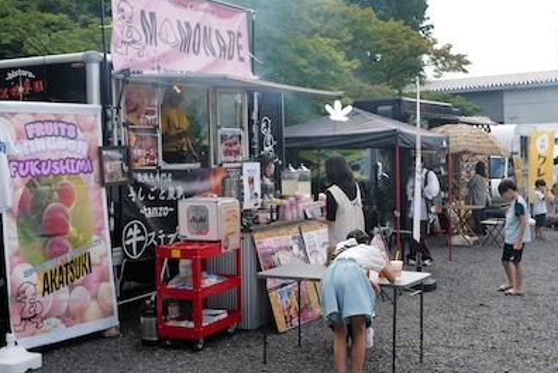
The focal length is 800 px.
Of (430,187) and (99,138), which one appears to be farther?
(430,187)

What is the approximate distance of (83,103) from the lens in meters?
7.50

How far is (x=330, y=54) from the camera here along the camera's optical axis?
65.2ft

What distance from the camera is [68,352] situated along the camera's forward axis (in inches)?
274

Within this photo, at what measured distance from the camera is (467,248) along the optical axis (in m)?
14.4

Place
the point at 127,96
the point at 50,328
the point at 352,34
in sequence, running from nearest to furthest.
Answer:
the point at 50,328
the point at 127,96
the point at 352,34

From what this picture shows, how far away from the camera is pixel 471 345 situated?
23.0 feet

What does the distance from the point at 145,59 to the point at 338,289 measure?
3.05m

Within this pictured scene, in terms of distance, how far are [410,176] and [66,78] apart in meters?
8.07

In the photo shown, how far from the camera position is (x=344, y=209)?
294 inches

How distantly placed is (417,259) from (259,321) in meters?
3.48

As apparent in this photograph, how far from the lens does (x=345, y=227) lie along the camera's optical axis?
7.51 metres

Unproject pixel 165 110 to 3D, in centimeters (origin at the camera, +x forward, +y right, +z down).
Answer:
(856, -121, -81)

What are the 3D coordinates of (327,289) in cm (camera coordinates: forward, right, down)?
(557, 34, 71)

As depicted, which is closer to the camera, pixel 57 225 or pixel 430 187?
pixel 57 225

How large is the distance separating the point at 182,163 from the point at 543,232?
1065 cm

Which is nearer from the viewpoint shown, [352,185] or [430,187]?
[352,185]

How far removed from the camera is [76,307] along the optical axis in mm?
7082

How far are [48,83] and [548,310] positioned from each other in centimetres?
568

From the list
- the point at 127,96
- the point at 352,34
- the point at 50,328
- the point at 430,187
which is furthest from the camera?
the point at 352,34

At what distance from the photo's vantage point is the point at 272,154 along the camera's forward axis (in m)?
10.1

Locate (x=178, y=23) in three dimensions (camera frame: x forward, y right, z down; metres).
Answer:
(7.80, -0.98, -1.60)

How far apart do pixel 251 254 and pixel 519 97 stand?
3512 centimetres
